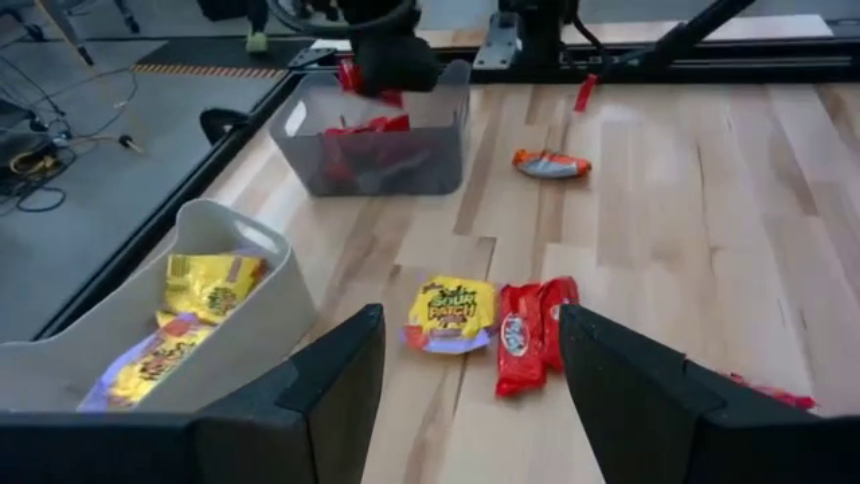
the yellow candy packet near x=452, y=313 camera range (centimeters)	33.7
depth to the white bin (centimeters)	32.3
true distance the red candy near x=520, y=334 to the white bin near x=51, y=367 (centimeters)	35.1
